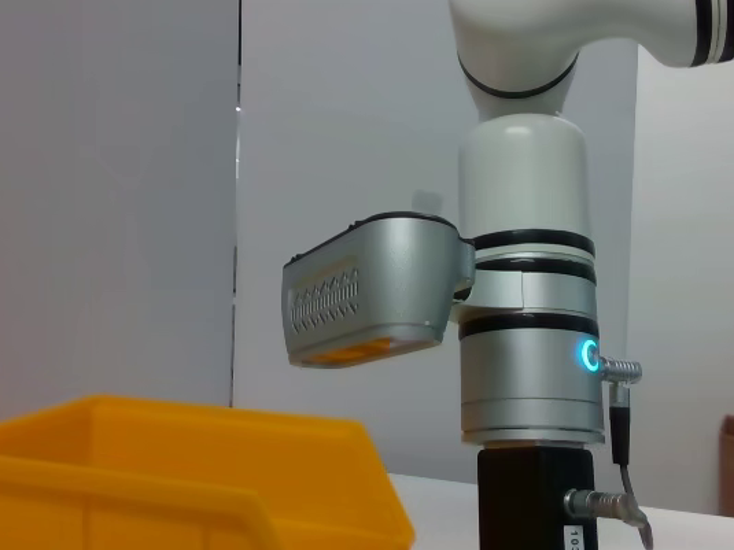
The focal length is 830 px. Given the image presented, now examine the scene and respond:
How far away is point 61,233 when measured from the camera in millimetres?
614

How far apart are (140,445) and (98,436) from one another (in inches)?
1.18

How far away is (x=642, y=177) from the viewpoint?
92.96 inches

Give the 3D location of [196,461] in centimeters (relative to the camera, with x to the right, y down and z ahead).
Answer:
(-10.2, 11.2, 50.7)

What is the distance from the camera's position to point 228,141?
0.84 meters

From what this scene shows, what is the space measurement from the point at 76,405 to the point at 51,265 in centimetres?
13.2

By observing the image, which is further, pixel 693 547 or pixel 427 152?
pixel 427 152

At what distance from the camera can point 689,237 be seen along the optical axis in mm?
2361

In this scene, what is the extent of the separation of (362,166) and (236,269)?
0.558 ft

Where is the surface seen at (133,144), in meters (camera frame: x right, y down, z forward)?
(-0.192, -0.108, 0.692)

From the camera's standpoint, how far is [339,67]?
837 mm

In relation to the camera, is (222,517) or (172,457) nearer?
(222,517)

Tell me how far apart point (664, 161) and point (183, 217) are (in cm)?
188.8

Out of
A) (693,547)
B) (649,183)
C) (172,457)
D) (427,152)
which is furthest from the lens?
(649,183)

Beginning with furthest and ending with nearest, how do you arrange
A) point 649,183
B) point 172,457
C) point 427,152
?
point 649,183 > point 427,152 > point 172,457

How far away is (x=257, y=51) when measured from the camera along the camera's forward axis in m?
0.85

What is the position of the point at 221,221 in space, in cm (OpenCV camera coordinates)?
(-14.5, -5.4, 83.8)

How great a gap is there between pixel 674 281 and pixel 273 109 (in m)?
1.83

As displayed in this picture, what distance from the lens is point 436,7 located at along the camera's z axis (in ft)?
2.68

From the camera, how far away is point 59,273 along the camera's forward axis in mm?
614

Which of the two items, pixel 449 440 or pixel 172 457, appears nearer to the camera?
pixel 172 457

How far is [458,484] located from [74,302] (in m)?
0.37

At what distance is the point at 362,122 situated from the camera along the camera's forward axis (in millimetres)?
839
